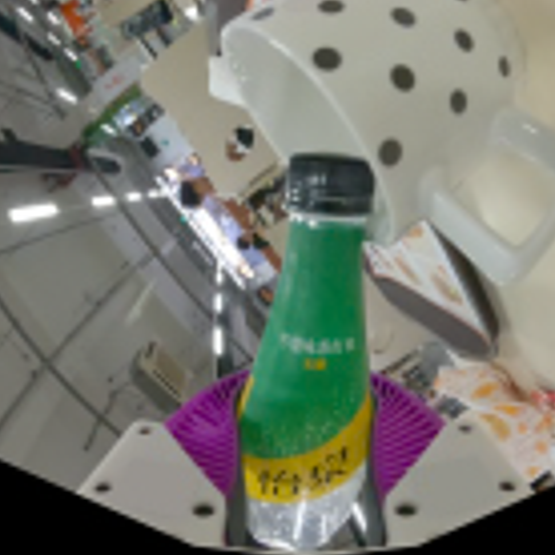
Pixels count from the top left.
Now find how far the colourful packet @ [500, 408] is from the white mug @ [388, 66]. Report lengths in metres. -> Estimated: 0.333 metres.
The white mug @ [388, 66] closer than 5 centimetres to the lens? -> no
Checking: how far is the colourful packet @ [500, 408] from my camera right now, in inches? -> 10.7 inches or so.
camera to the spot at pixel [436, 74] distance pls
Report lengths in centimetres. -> I'd estimate 6.7 centimetres.
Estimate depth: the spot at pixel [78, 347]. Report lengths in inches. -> The spot at pixel [78, 347] sits about 155.0 inches away.
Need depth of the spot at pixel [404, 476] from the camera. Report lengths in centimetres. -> I'd say 7.5 centimetres.
